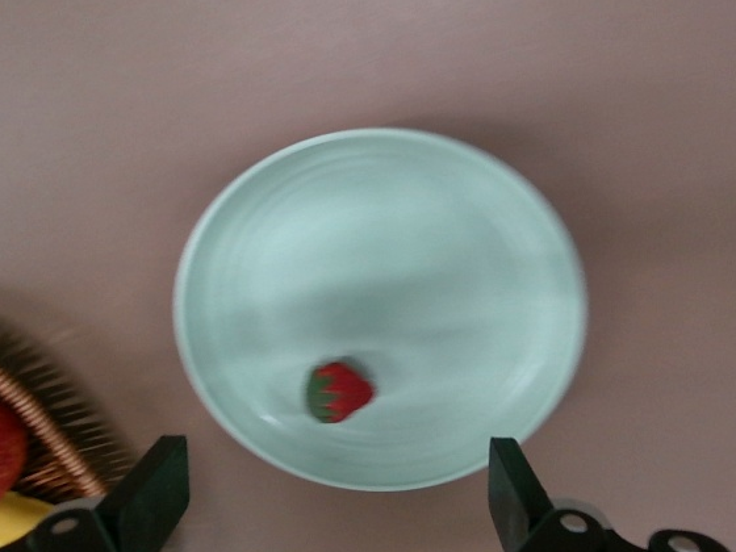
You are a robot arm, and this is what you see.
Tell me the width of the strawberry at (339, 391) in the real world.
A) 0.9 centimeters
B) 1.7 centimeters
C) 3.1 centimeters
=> C
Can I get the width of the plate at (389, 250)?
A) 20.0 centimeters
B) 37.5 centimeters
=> A
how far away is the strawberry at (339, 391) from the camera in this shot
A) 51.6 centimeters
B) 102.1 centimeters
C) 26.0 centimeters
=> C
